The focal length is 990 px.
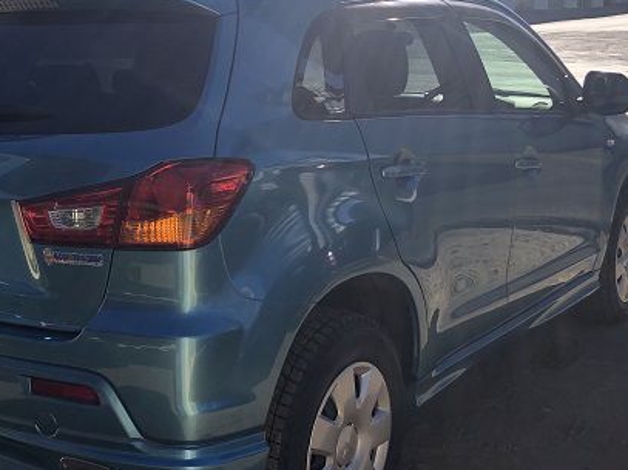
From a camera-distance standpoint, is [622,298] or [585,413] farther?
[622,298]

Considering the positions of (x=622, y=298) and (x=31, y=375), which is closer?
(x=31, y=375)

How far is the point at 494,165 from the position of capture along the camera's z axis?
12.5 ft

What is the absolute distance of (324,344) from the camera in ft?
9.41

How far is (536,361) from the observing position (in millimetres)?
4912

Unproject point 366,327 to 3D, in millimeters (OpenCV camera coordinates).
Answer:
(157, 279, 3039)

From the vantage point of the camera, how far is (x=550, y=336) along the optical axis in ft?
17.1

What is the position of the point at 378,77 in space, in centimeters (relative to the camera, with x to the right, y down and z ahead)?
(22, -53, 336)

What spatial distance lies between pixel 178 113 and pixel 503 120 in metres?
1.73

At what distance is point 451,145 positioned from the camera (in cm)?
354

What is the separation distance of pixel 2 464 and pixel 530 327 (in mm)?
2400

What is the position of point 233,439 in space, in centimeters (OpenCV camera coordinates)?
(-22, 55, 265)

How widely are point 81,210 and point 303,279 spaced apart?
0.64 meters

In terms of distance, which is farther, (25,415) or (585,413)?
(585,413)

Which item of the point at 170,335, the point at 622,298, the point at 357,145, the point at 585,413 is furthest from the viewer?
the point at 622,298

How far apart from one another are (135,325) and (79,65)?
84 cm

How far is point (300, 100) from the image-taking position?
2.93 meters

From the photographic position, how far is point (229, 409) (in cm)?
261

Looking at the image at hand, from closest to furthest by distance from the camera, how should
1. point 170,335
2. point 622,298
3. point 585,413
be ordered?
point 170,335 < point 585,413 < point 622,298

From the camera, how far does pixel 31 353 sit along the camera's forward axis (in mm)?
2617

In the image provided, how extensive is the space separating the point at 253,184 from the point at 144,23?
0.64m

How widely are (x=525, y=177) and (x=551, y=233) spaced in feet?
1.29

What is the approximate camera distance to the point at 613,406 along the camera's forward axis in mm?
4399
